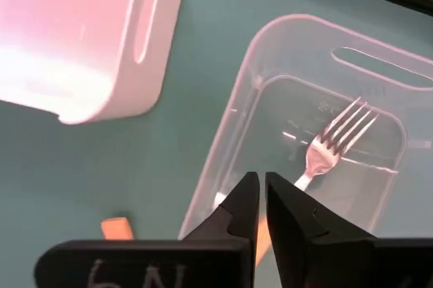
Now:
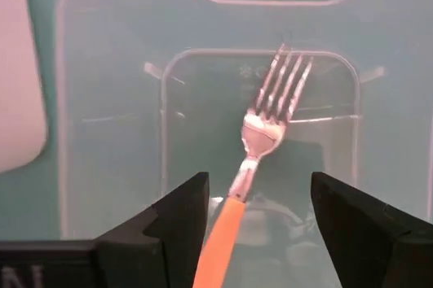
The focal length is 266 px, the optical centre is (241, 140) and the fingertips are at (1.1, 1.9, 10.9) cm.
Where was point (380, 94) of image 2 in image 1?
[419, 162]
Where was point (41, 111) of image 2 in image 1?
[163, 75]
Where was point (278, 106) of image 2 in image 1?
[339, 142]
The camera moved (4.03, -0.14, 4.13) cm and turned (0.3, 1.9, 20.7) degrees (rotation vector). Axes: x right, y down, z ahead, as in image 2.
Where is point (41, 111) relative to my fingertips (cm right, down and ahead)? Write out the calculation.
Match in image 1: (163, 75)
Lens distortion: small
Without the rotation = (163, 75) rotated by (-0.3, -1.9, -20.7) degrees = (136, 109)
Disparity in x = 136 − 41 = 95 px
Pixels from centre = 136 − 241 = -105 px
Depth = (focal length × move right − pixels from centre × move ahead) / disparity = (266 × 4.03 − (-105) × 4.13) / 95 = (1071.98 − (-433.65)) / 95 = 1505.63 / 95 = 15.8 cm
Right of the camera ≈ -12.1 cm
Down from the camera ≈ -1.8 cm
From the fingertips = (right, down, depth) − fingertips = (-12.1, -1.8, 15.8) − (1.1, 1.9, 10.9) = (-13.2, -3.7, 4.9) cm
Between the fingers? no
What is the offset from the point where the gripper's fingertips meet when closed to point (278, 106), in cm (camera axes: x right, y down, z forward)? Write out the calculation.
Match in image 1: (339, 142)
Lens distortion: small
Without the rotation = (339, 142) rotated by (-0.3, -1.9, -20.7) degrees = (324, 111)
Disparity in x = 324 − 278 = 46 px
Pixels from centre = 324 − 241 = 83 px
Depth = (focal length × move right − pixels from centre × move ahead) / disparity = (266 × 4.03 − 83 × 4.13) / 46 = (1071.98 − 342.79) / 46 = 729.19 / 46 = 15.9 cm
Right of the camera = (x − centre x) × depth / focal length = (278 − 241) × 15.9 / 266 = 2.2 cm
Down from the camera = (y − centre y) × depth / focal length = (106 − 140) × 15.9 / 266 = -2.0 cm
From the fingertips = (right, down, depth) − fingertips = (2.2, -2.0, 15.9) − (1.1, 1.9, 10.9) = (1.1, -3.9, 5.0) cm
Between the fingers? no
